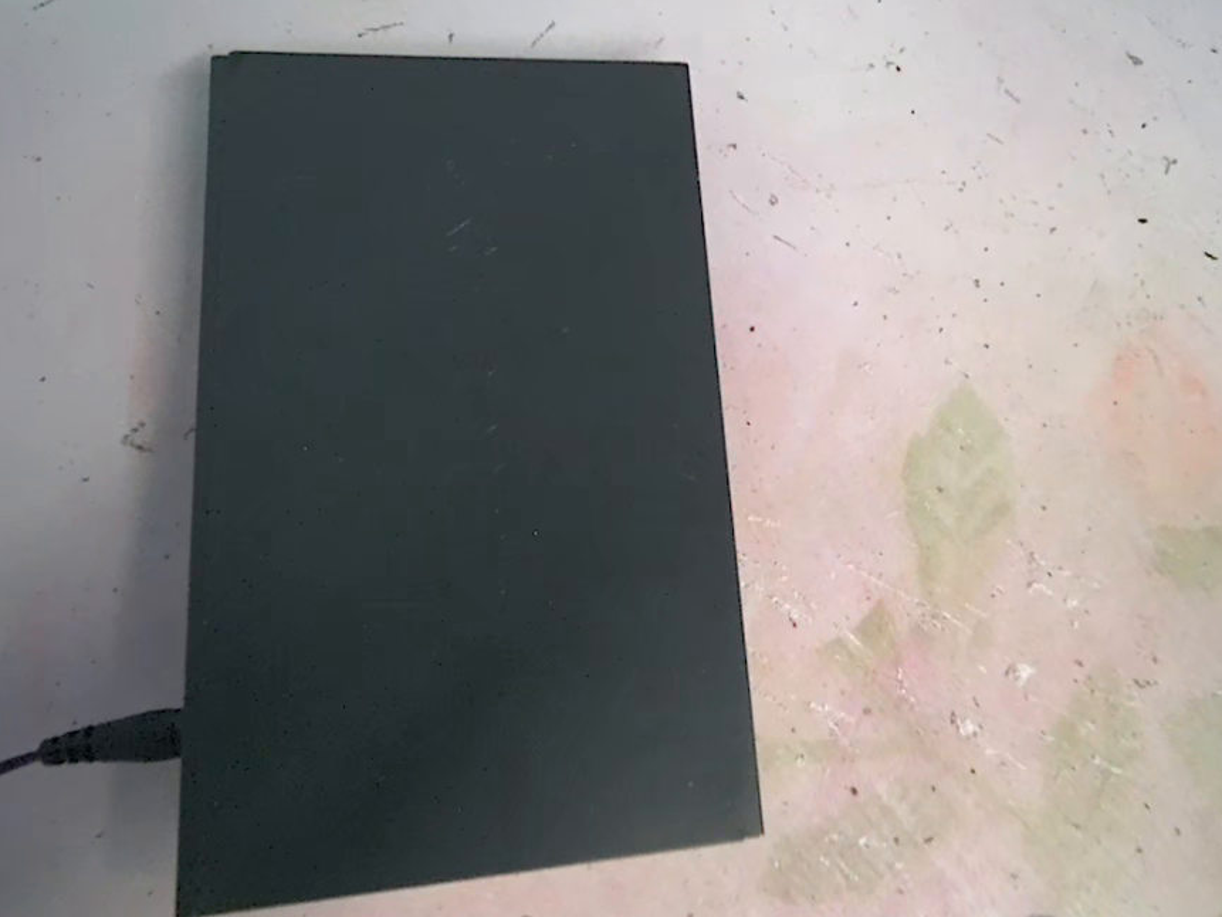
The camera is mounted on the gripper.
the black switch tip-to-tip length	15.6 centimeters.
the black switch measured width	10.2 centimeters.
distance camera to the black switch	18.7 centimeters.
